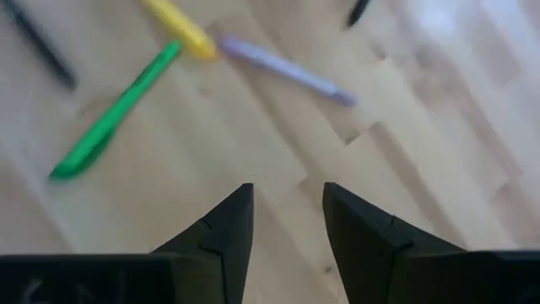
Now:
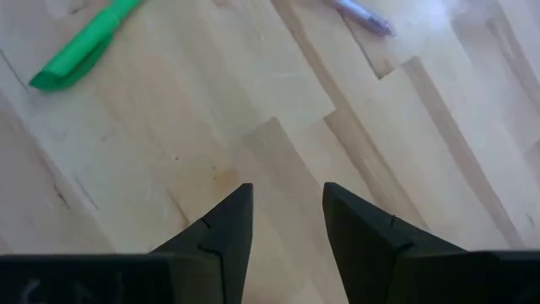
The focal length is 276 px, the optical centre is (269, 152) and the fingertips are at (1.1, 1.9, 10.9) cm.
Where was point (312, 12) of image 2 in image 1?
[283, 92]
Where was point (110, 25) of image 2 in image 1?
[114, 121]
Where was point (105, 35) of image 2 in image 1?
[110, 130]
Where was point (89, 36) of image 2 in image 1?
[97, 133]
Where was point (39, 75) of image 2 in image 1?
[57, 169]
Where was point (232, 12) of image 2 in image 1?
[213, 98]
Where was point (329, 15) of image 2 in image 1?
[298, 93]
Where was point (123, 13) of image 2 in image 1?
[124, 110]
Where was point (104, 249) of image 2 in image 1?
out of view
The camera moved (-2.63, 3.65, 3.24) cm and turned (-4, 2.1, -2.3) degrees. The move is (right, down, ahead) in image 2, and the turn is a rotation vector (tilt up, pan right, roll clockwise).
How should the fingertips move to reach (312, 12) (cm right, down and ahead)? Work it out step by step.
Match in image 1: (283, 92)
Lens distortion: small
Corrected for the turn = (283, 92) rotated by (4, -2.1, 2.3) degrees = (276, 72)
Disparity in y = 72 − 12 = 60 px
Pixels from centre = 72 − 152 = -80 px
Depth = (focal length × move down − pixels from centre × move ahead) / disparity = (276 × 3.65 − (-80) × 3.24) / 60 = (1007.4 − (-259.2)) / 60 = 1266.6 / 60 = 21.1 cm
Right of the camera = (x − centre x) × depth / focal length = (312 − 269) × 21.1 / 276 = 3.3 cm
Down from the camera = (y − centre y) × depth / focal length = (12 − 152) × 21.1 / 276 = -10.7 cm
From the fingertips = (right, down, depth) − fingertips = (3.3, -10.7, 21.1) − (1.1, 1.9, 10.9) = (2.2, -12.6, 10.2) cm
If I closed now, would that point be between the fingertips? no
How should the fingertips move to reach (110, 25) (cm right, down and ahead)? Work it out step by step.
Match in image 1: (114, 121)
Lens distortion: small
Corrected for the turn = (114, 121) rotated by (4, -2.1, 2.3) degrees = (100, 94)
Disparity in y = 94 − 25 = 69 px
Pixels from centre = 94 − 152 = -58 px
Depth = (focal length × move down − pixels from centre × move ahead) / disparity = (276 × 3.65 − (-58) × 3.24) / 69 = (1007.4 − (-187.92)) / 69 = 1195.32 / 69 = 17.3 cm
Right of the camera ≈ -10.1 cm
Down from the camera ≈ -8.1 cm
From the fingertips = (right, down, depth) − fingertips = (-10.1, -8.1, 17.3) − (1.1, 1.9, 10.9) = (-11.2, -10.0, 6.4) cm
If I closed now, would that point be between the fingertips? no
